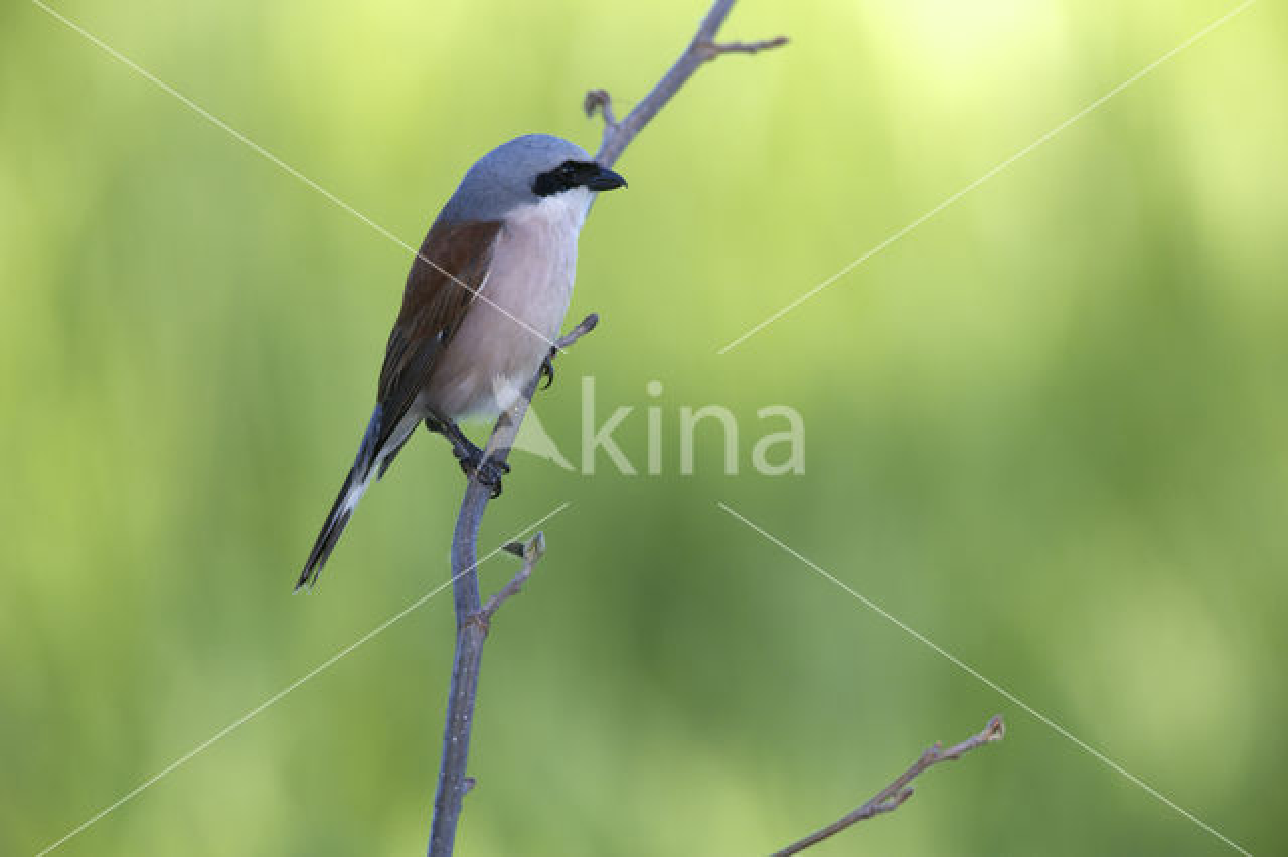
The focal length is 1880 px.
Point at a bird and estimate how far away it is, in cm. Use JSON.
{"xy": [477, 312], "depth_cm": 59.3}
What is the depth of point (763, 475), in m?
0.595
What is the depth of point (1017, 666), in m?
0.588
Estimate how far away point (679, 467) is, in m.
0.603
